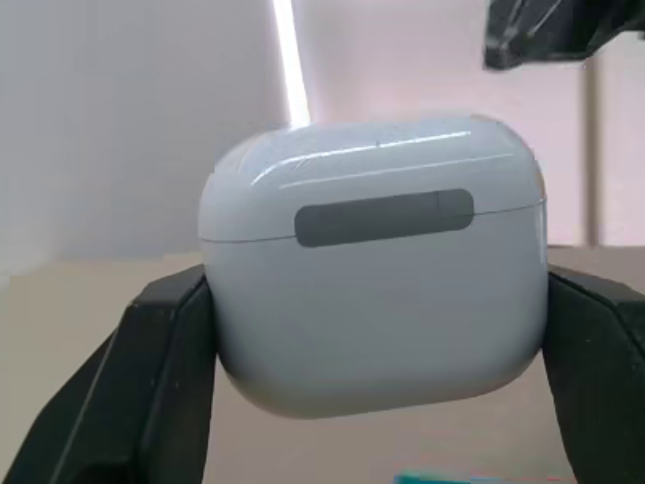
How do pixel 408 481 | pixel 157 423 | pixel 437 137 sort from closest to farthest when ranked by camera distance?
pixel 157 423 < pixel 437 137 < pixel 408 481

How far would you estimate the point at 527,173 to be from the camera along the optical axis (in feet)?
0.29

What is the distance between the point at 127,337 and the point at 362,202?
3.6 cm

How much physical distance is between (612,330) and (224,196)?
0.05 metres

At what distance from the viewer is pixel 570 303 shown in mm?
92

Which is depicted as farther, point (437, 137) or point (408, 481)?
point (408, 481)

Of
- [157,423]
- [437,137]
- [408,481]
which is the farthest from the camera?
[408,481]

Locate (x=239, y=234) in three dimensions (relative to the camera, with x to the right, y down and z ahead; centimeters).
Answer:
(-1.1, -0.1, 8.8)

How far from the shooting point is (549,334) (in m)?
0.10

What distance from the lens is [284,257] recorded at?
0.09 meters

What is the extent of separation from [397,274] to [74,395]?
4.5 centimetres

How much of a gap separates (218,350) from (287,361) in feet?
0.04

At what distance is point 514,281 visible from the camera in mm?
90

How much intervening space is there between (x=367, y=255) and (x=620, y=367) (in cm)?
3.5

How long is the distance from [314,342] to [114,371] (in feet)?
0.10

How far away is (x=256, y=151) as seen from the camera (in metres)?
0.09

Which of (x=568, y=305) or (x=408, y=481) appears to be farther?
(x=408, y=481)

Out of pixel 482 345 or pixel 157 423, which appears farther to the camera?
pixel 482 345

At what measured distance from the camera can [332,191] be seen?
87 mm

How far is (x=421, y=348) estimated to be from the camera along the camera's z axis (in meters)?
0.09

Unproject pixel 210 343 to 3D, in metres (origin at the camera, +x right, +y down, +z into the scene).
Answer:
(-0.017, 0.015, 0.095)

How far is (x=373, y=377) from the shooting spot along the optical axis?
0.310ft

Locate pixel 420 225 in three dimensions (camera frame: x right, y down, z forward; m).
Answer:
(0.014, -0.002, 0.088)
